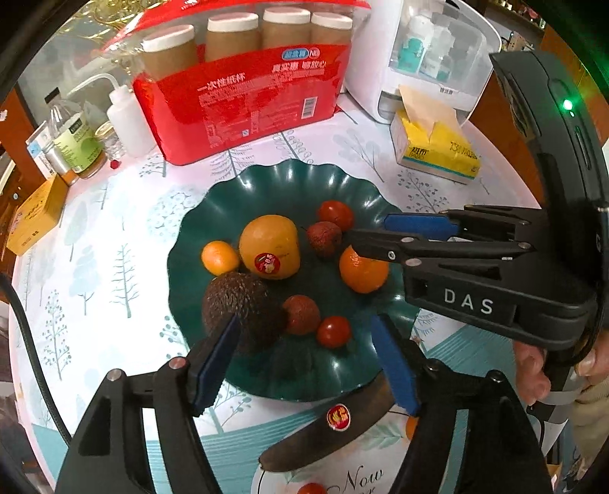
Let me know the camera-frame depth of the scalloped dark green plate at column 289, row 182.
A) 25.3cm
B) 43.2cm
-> A) 25.3cm
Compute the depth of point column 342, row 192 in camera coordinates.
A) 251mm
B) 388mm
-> A) 251mm
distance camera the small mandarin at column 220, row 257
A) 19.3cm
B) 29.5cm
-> A) 19.3cm
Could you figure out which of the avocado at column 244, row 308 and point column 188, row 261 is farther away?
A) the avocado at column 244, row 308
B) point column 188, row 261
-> B) point column 188, row 261
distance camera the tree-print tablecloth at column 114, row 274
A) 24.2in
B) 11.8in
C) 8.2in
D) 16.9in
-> C) 8.2in
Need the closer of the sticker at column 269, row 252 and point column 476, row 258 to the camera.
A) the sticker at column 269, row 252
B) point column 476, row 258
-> B) point column 476, row 258
